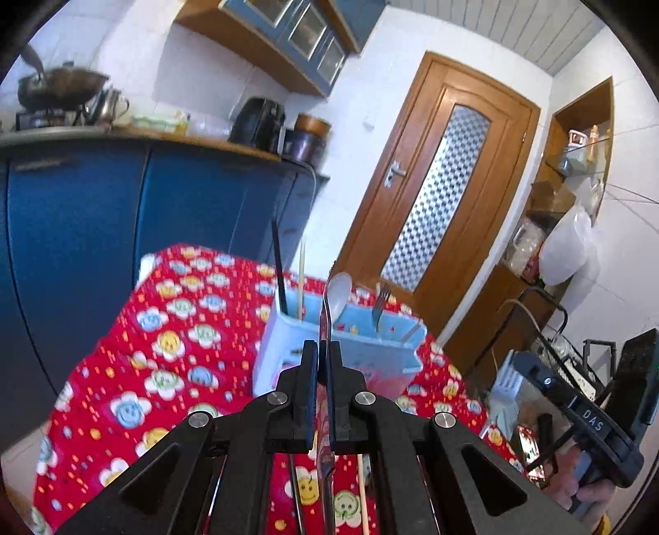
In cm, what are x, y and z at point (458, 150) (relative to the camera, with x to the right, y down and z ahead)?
(82.7, -80.6, 125.3)

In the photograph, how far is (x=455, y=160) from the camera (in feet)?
4.198

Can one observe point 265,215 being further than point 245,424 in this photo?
Yes

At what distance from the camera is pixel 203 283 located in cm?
38.6

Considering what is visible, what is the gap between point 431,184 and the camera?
4.522 ft

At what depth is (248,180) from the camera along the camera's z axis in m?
0.899

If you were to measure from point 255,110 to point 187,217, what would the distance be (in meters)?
0.702

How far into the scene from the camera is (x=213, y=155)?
658mm

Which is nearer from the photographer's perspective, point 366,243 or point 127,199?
point 127,199

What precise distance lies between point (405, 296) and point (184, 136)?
59.48 inches

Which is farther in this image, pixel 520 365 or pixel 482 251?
pixel 482 251

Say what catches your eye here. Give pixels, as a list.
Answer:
- knife (325, 321)

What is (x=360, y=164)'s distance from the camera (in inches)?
58.19

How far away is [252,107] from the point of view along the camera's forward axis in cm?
100.1

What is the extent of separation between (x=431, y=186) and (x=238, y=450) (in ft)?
5.310

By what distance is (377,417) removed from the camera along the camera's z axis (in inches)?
2.58

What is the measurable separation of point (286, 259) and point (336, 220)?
0.419 m

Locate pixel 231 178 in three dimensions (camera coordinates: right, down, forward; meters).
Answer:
(-0.325, -0.364, 0.800)
